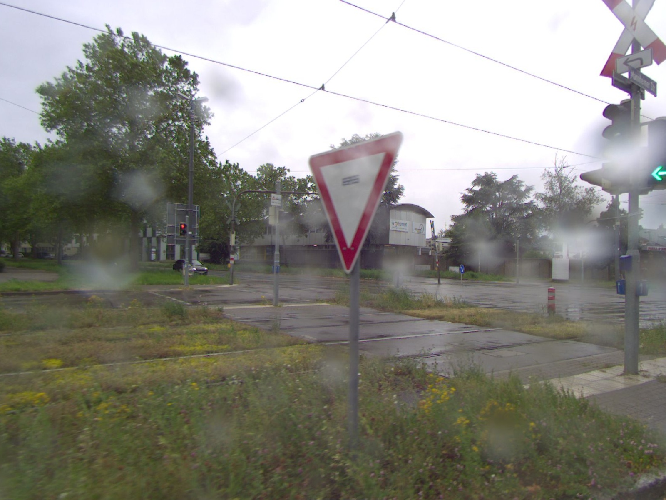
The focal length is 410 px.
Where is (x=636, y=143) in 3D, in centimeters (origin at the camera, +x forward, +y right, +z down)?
(546, 413, -139)

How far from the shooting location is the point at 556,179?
4343 centimetres

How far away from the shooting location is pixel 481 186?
7277 centimetres

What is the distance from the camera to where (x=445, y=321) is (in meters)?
9.85

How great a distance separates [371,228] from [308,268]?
47 cm

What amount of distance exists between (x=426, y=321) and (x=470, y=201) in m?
71.3

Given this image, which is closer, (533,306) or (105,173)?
(533,306)

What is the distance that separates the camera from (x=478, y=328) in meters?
9.75

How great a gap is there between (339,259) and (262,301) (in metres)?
10.8

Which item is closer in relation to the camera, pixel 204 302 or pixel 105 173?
pixel 204 302

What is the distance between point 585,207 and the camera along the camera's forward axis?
146ft

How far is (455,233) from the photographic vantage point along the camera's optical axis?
49.3m

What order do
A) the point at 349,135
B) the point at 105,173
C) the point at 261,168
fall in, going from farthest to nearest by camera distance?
the point at 261,168
the point at 105,173
the point at 349,135

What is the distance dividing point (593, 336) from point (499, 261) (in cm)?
4569

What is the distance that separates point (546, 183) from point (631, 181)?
4702 centimetres

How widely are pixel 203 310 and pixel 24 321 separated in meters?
3.44

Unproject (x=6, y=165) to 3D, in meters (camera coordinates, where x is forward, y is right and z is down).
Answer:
(61.05, -47.37, -11.75)

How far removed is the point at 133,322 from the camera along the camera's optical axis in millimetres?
8349

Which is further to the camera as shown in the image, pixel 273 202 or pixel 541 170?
pixel 541 170

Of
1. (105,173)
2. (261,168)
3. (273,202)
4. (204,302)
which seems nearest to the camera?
(204,302)

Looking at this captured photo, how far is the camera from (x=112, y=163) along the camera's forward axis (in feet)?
99.3

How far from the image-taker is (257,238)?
79.4 metres

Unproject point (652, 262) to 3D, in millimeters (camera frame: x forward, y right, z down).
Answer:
(48532, 38679, 1469)
